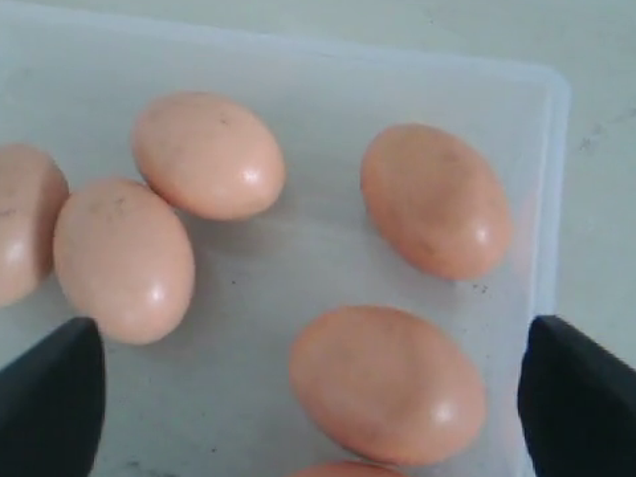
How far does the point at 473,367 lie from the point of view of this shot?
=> 0.185 m
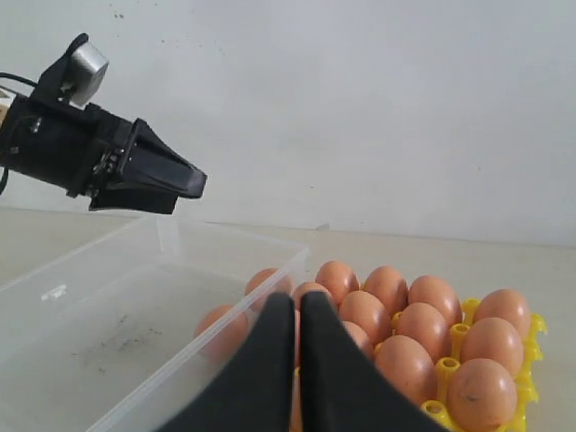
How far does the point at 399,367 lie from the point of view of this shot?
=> 0.339 m
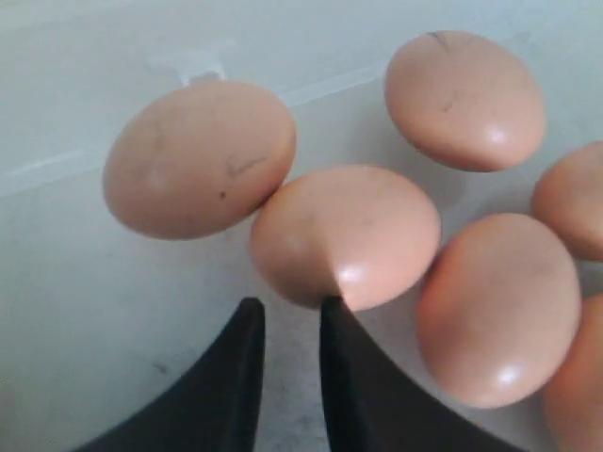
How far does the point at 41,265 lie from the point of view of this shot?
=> 0.153 m
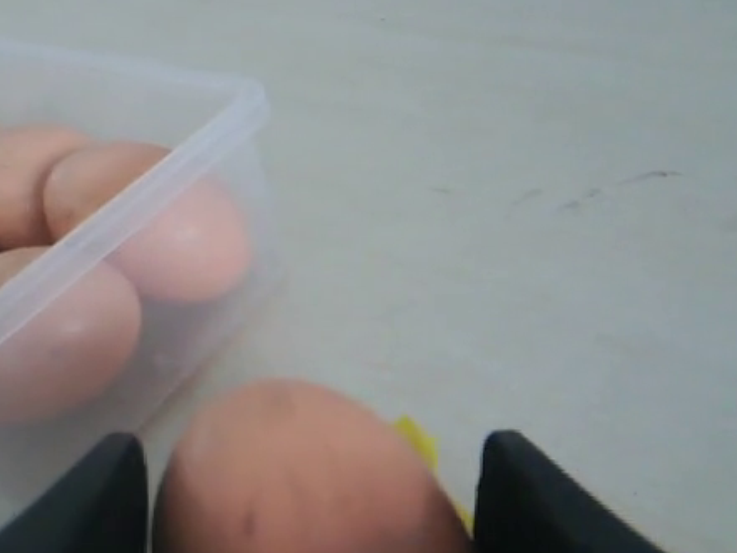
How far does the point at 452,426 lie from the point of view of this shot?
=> 0.194 m
